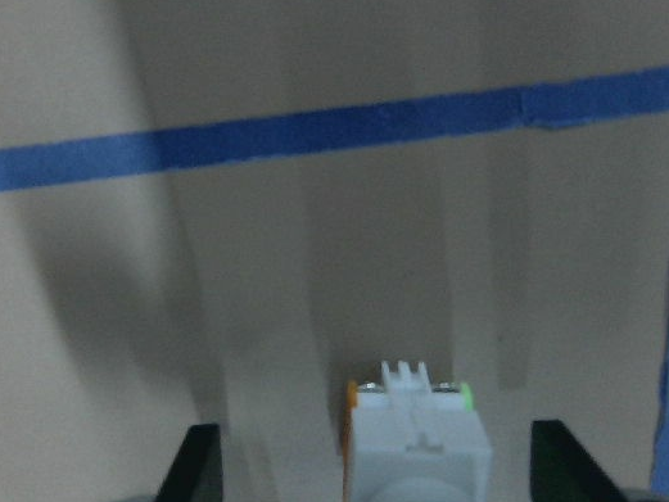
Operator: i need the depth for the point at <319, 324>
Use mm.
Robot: About 155 mm.
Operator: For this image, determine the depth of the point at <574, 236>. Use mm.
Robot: The depth is 149 mm.
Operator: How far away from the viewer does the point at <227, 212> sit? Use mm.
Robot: I'd estimate 142 mm.
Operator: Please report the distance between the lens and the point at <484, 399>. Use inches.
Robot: Maybe 6.6 in.
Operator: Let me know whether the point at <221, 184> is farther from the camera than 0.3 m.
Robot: No.
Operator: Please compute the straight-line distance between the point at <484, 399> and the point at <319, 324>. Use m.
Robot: Best guess: 0.052 m.
